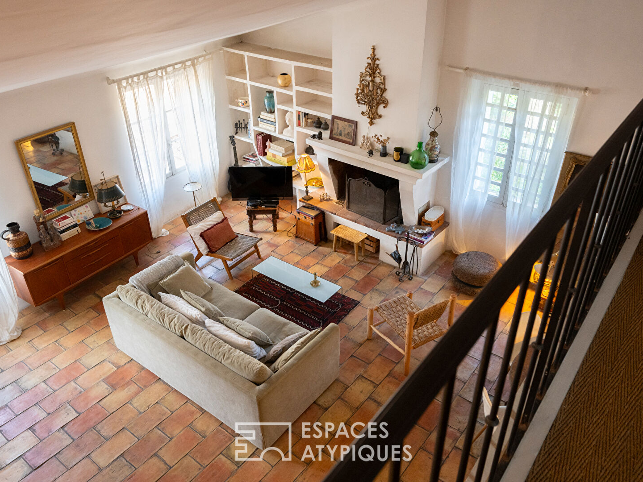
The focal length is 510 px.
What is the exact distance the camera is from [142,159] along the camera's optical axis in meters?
6.83

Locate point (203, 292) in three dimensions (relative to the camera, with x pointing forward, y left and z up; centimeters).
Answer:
(536, 124, -54)

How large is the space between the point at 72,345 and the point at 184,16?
488 cm

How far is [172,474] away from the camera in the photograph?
4104 millimetres

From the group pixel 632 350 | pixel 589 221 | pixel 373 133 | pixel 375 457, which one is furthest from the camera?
pixel 373 133

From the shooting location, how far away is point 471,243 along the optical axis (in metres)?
6.47

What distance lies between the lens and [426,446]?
420 centimetres

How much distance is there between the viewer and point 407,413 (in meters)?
0.48

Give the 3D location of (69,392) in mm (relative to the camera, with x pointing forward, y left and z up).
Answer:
(4895, 2416, -1452)

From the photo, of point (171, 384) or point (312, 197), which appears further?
point (312, 197)

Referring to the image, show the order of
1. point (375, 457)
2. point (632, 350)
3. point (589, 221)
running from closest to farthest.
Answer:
point (375, 457) → point (589, 221) → point (632, 350)

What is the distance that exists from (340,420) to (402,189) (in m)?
2.80

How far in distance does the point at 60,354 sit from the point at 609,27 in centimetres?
620

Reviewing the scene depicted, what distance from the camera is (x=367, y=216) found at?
6.54m

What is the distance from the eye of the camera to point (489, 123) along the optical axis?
559cm

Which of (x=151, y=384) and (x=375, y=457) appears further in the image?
(x=151, y=384)

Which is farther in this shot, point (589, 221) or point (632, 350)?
point (632, 350)

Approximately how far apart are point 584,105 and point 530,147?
0.66 meters

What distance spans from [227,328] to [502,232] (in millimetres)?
3551

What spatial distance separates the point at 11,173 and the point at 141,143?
1680mm

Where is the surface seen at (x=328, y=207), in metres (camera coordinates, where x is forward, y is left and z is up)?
(6.80, -0.10, 0.44)

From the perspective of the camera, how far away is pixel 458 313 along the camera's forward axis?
18.6ft

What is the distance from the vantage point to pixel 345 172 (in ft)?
22.2
